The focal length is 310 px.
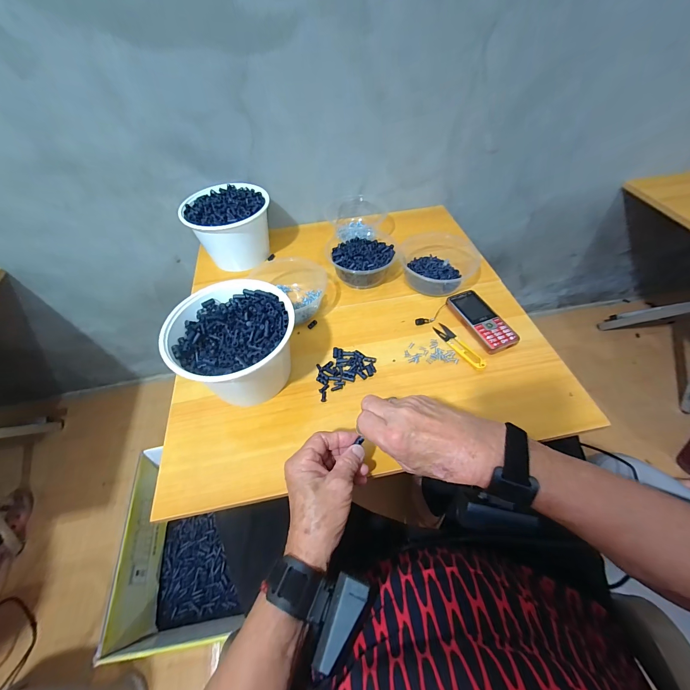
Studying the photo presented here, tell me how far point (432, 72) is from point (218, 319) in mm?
588

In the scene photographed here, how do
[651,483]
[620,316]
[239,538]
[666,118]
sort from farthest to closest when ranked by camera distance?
[620,316] > [666,118] > [651,483] > [239,538]

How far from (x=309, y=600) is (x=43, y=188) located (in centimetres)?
82.2

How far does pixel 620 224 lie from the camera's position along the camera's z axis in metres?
0.938

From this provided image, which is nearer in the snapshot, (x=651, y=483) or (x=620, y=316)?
(x=651, y=483)

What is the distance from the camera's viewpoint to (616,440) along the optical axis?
0.877m

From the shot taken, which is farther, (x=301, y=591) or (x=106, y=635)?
(x=106, y=635)

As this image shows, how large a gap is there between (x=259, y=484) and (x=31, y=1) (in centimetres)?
71.5

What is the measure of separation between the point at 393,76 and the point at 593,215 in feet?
2.431

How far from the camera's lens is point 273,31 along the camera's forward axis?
49.0 cm

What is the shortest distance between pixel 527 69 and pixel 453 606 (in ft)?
2.779

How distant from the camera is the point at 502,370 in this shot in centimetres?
47.1

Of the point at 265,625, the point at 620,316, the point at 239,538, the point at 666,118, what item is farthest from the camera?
the point at 620,316

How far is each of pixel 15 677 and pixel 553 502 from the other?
1130 millimetres

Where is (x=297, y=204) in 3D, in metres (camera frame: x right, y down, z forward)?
(-0.109, -0.328, 0.713)

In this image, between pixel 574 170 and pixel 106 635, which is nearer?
pixel 106 635

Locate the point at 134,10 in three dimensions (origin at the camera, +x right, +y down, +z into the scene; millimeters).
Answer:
(-304, -482, 441)

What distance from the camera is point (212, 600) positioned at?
0.682m

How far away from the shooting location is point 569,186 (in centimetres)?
80.7

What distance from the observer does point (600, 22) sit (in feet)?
1.770

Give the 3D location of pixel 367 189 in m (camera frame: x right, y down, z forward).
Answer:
(0.051, -0.357, 0.704)

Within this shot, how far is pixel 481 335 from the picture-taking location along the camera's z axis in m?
0.491

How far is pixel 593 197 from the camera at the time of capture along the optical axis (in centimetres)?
85.8
